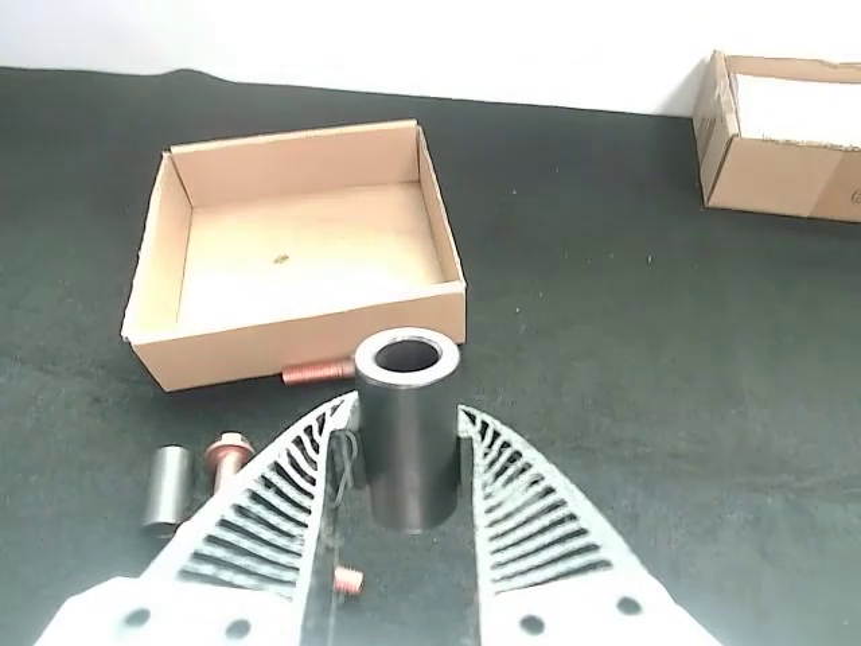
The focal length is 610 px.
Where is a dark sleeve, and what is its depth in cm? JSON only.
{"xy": [406, 436], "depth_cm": 11.0}
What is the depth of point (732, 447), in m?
0.28
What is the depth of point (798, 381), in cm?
30.0
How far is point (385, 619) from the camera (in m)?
0.24
